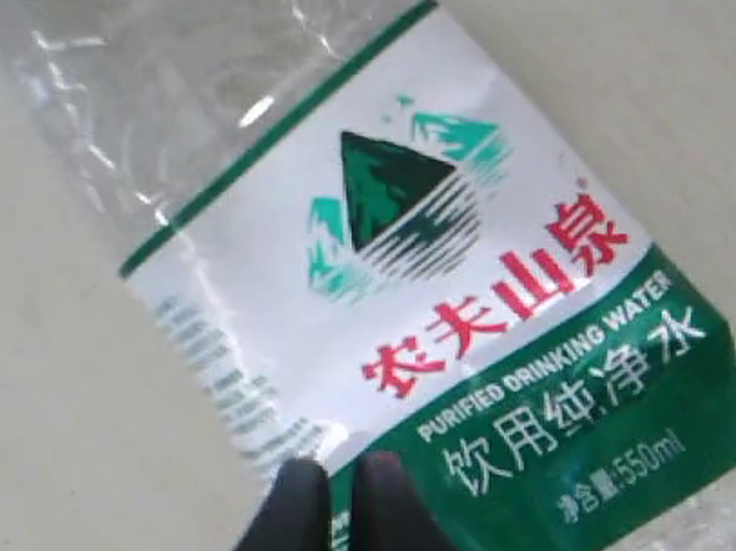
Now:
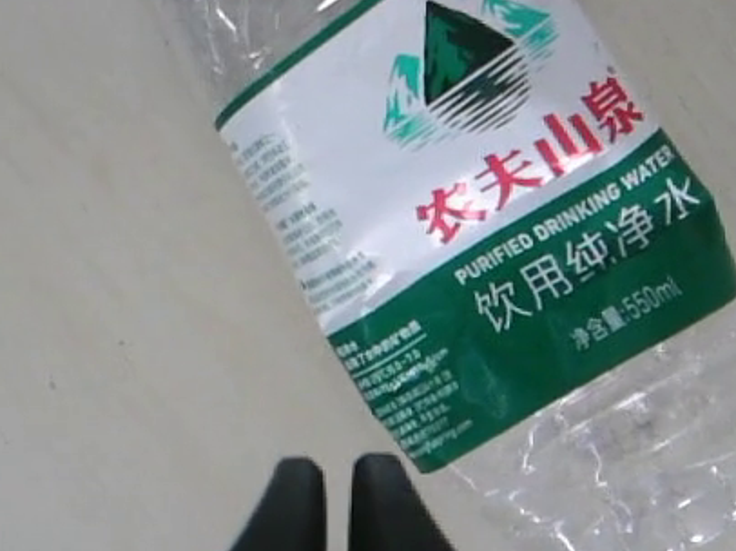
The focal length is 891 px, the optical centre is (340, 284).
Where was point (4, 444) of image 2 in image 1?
out of view
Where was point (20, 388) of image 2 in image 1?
out of view
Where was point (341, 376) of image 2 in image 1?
out of view
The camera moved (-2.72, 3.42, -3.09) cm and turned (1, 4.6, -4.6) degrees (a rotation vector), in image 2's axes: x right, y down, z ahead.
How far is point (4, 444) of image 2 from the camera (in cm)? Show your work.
In image 1: out of view, so can't triangulate
Estimated depth ≈ 24.6 cm
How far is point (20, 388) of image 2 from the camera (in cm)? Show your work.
In image 1: out of view, so can't triangulate
Estimated depth ≈ 24.3 cm
